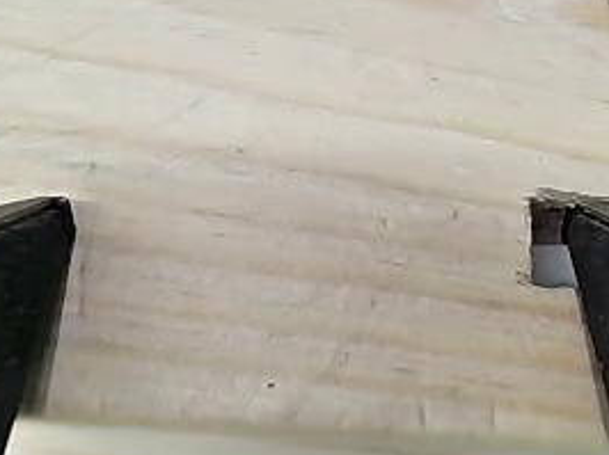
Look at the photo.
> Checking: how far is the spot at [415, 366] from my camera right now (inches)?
The depth is 3.7 inches.
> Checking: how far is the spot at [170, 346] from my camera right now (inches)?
The depth is 3.7 inches.
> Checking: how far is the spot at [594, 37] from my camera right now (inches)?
The depth is 4.3 inches.
